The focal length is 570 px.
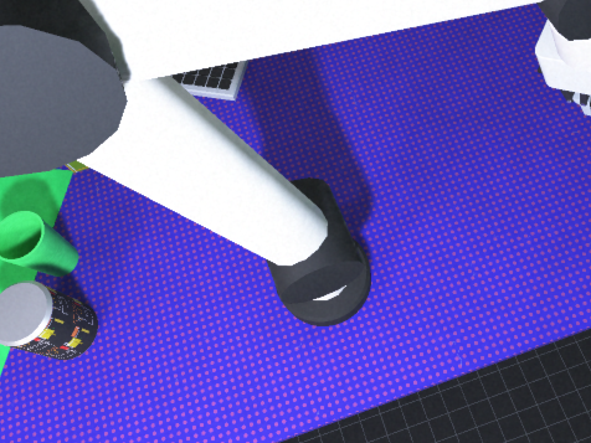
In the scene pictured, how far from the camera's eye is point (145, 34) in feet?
0.831

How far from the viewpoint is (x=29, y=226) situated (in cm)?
75.9

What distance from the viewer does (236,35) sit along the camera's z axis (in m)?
0.271

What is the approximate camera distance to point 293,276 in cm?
54.0

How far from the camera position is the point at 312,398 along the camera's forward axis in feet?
2.221

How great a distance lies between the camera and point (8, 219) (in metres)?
0.734

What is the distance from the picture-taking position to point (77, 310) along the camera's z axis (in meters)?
0.717

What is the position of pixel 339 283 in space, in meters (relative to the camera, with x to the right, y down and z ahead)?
(0.047, 0.065, 0.593)

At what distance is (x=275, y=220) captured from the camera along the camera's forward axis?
453mm

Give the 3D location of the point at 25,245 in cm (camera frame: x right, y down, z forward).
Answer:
(-34.3, 3.0, 77.2)

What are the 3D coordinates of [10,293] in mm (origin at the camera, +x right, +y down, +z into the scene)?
(-315, 80, 676)

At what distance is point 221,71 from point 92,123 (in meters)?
0.627

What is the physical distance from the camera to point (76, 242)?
814 mm
